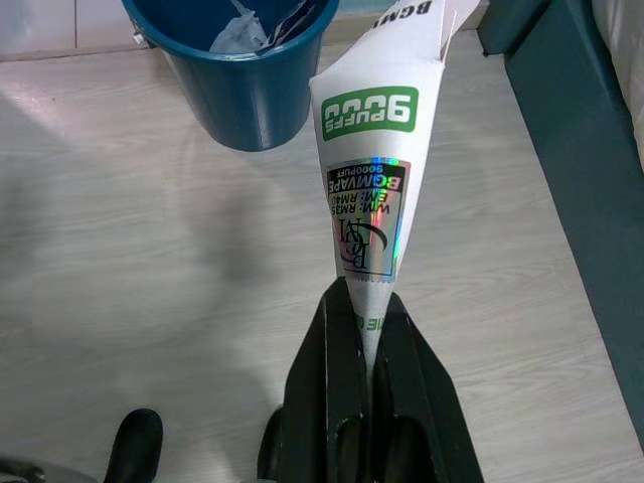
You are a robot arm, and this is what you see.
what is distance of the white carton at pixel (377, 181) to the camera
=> ~7.1 cm
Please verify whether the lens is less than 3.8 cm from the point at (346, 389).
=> no
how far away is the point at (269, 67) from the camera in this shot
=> ~54.2 cm
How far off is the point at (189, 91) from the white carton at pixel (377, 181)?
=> ~65.5 cm
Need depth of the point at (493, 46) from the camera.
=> ~88.3 cm
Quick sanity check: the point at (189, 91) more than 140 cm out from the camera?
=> no
